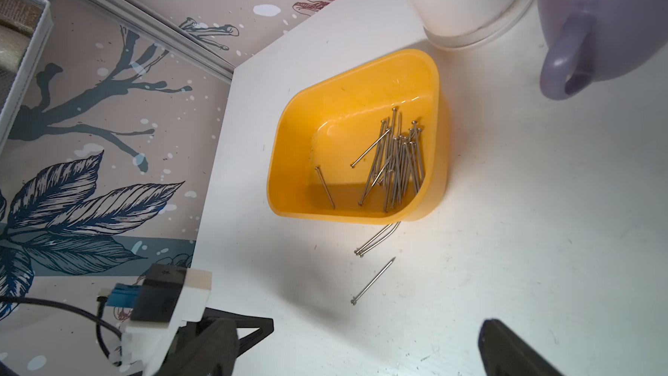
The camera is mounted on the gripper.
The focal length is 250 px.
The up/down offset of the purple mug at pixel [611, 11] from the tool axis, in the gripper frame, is 4.2 inches up.
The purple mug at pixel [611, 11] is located 7.7 inches from the end effector's fingertips.
